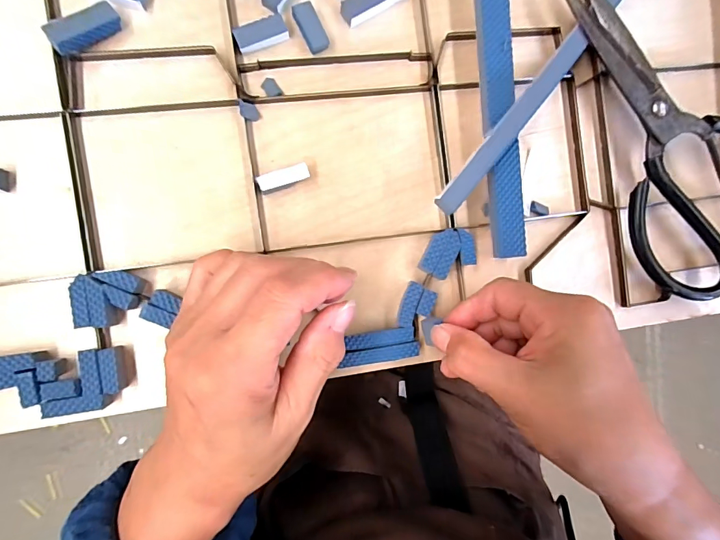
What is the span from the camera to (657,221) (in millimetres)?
276

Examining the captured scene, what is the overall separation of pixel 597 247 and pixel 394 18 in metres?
0.193

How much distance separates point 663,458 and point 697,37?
289mm

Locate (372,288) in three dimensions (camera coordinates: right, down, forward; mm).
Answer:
(8, 12, 251)

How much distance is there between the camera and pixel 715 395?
1.692 meters

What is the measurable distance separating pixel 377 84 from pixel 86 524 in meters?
0.287

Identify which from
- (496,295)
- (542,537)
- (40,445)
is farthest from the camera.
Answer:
(40,445)

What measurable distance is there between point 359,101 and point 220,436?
0.203 m

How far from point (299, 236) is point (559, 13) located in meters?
0.219

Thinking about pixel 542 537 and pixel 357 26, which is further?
pixel 542 537

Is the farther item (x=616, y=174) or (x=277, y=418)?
(x=616, y=174)

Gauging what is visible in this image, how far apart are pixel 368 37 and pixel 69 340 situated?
0.250 meters

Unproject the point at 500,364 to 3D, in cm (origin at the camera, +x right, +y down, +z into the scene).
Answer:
(6.9, 4.7, 19.5)

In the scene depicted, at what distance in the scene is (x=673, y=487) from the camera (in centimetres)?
17.2

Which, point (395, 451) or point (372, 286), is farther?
point (395, 451)

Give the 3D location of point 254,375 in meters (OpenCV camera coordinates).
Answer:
(-0.041, 0.041, 0.157)

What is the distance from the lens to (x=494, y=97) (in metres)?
0.246

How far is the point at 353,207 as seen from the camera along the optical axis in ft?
0.828

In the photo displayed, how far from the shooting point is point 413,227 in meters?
0.255

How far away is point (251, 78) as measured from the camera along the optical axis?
24.6cm

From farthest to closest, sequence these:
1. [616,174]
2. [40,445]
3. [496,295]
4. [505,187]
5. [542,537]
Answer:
[40,445], [542,537], [616,174], [505,187], [496,295]

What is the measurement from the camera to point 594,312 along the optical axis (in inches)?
7.35

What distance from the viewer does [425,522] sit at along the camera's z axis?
0.267 m
